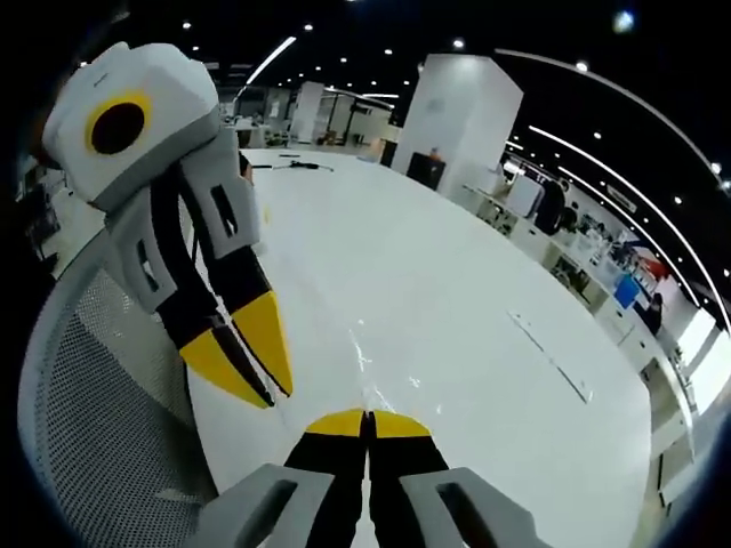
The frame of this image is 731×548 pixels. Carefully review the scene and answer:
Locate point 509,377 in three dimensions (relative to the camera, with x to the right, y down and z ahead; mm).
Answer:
(235, 139, 326)

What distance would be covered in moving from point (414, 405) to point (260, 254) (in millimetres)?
348

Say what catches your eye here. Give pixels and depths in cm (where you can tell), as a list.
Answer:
- clear plastic zip bag (364,352)
- white table (457,296): 46.6 cm
- white pillar (457,113): 221.9 cm

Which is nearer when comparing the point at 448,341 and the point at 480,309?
the point at 448,341

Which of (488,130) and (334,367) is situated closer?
(334,367)

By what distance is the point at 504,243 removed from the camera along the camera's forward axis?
35.51 inches

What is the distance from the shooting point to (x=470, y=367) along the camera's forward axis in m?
0.327

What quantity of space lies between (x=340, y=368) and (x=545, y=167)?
19.519ft

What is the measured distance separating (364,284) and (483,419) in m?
0.283

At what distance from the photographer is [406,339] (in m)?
0.339

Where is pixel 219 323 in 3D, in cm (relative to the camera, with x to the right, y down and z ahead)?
(-6.6, 1.4, 9.6)

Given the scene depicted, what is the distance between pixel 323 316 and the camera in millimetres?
332

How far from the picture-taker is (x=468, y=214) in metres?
1.115

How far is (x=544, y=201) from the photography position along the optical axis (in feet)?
6.400

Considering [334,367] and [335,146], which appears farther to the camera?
[335,146]

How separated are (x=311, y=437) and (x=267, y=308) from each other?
57 mm

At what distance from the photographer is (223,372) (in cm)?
9.4

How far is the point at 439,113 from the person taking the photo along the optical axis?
7.851 ft
